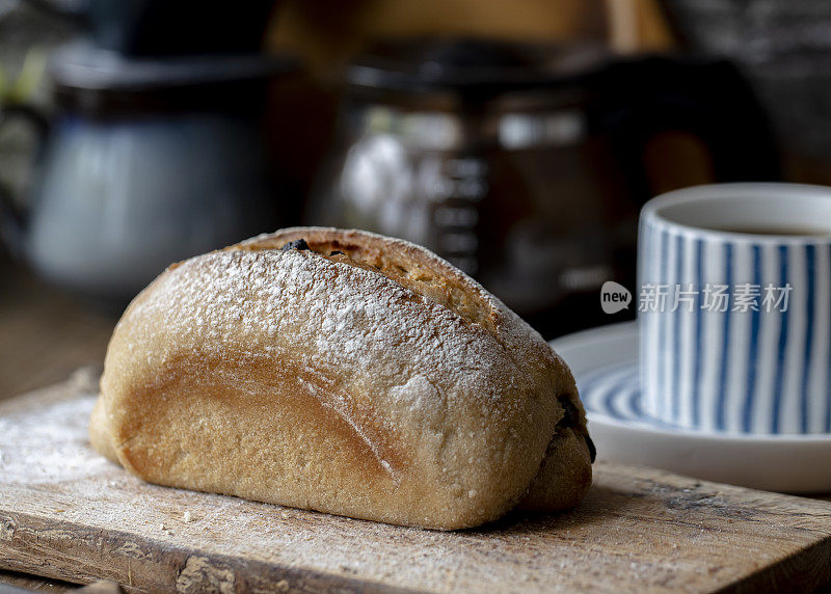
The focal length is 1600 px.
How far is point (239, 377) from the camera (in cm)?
52.0
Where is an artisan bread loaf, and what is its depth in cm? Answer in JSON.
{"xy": [340, 385], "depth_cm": 50.5}
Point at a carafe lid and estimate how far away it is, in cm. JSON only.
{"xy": [473, 66], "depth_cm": 70.6}
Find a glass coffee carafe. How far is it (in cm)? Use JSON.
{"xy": [526, 160], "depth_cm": 70.0}
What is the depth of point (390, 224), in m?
0.704
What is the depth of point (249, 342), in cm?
51.5
